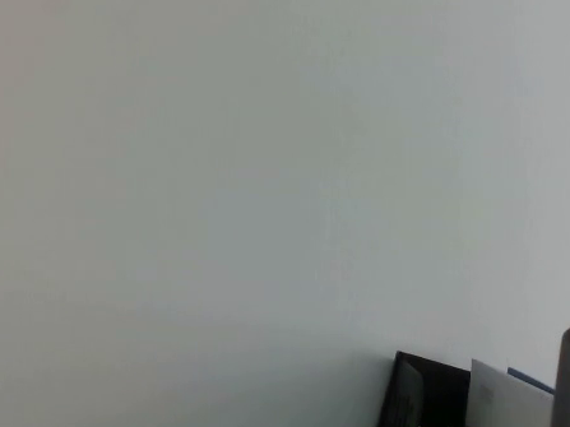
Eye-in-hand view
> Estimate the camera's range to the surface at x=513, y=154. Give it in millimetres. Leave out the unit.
615
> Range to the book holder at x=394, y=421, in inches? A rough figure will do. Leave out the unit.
21
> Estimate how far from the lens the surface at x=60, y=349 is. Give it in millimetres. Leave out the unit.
572
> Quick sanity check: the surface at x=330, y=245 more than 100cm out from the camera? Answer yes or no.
No
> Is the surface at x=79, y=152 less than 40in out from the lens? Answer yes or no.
Yes
